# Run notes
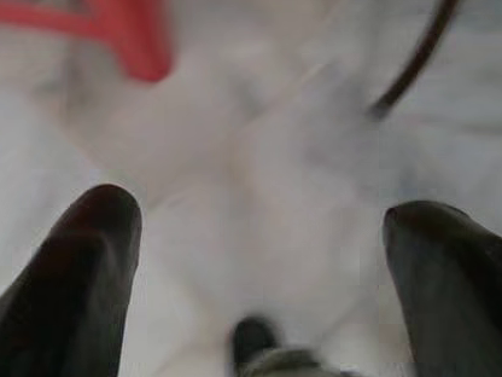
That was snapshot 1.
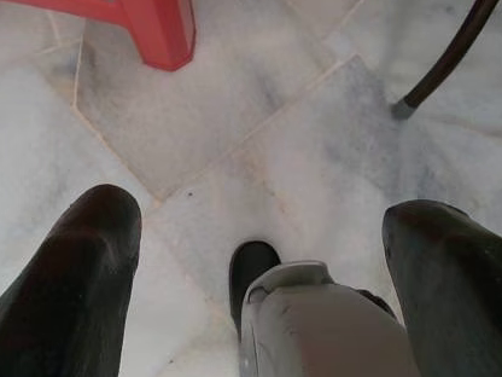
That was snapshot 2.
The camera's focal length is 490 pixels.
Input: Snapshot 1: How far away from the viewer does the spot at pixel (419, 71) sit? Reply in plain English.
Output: Along the camera's viewing axis, the spot at pixel (419, 71) is 64 cm out.
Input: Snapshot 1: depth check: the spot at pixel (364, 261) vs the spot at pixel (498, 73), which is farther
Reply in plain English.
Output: Between the spot at pixel (364, 261) and the spot at pixel (498, 73), the one lying at greater depth is the spot at pixel (498, 73).
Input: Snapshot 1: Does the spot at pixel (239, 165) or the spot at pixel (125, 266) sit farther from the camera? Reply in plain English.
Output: Comparing how far the spot at pixel (239, 165) and the spot at pixel (125, 266) are from the camera, the farther is the spot at pixel (239, 165).
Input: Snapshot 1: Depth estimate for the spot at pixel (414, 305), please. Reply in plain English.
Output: From where the picture was taken, the spot at pixel (414, 305) is about 9 cm away.
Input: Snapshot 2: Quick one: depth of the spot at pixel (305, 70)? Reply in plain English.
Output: In camera coordinates, the spot at pixel (305, 70) has a depth of 67 cm.
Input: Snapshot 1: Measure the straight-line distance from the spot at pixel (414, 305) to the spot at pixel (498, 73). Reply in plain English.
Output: The real-world distance between the spot at pixel (414, 305) and the spot at pixel (498, 73) is approximately 87 cm.
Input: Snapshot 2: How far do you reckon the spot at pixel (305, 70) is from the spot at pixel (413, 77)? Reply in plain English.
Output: distance from the spot at pixel (305, 70) to the spot at pixel (413, 77) is roughly 15 cm
